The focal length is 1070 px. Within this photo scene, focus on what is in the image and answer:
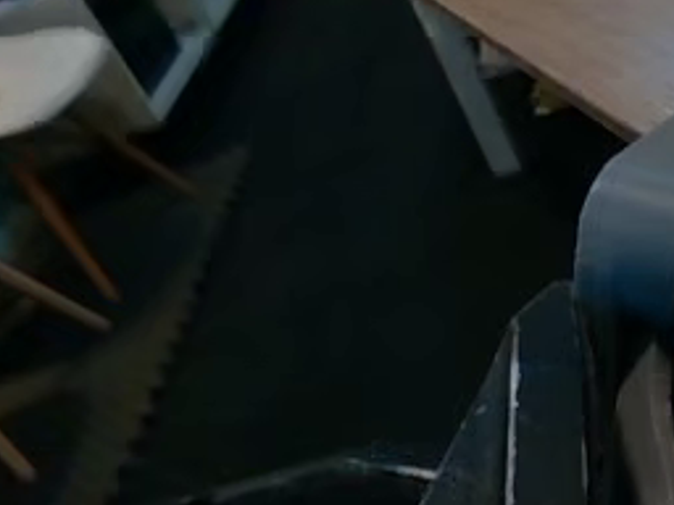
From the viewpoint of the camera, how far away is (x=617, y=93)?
38.0 cm

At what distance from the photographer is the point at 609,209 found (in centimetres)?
10.2

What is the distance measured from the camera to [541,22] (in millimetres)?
460

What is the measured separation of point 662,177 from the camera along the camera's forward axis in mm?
102

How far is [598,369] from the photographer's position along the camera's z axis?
0.302 ft

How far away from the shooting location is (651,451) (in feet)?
0.271

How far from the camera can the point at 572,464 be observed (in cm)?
7.6

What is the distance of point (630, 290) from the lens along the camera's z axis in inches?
3.79
